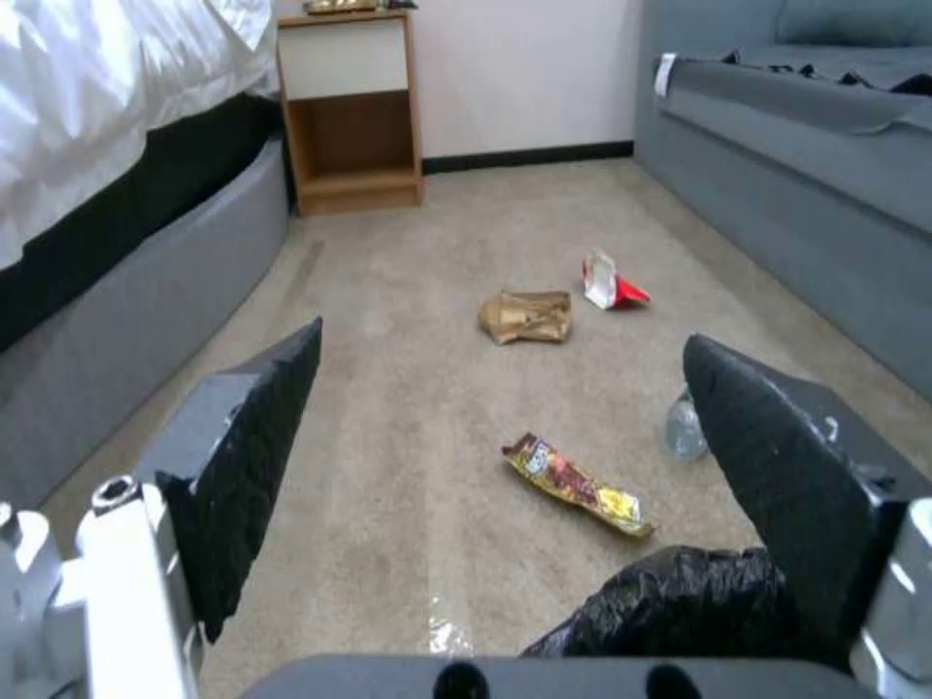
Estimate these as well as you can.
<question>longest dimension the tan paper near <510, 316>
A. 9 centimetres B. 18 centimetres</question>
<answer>B</answer>
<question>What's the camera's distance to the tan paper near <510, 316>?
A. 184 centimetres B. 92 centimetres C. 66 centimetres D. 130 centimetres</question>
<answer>B</answer>
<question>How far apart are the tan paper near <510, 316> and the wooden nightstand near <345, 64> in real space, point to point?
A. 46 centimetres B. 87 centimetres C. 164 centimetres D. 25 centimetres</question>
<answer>B</answer>
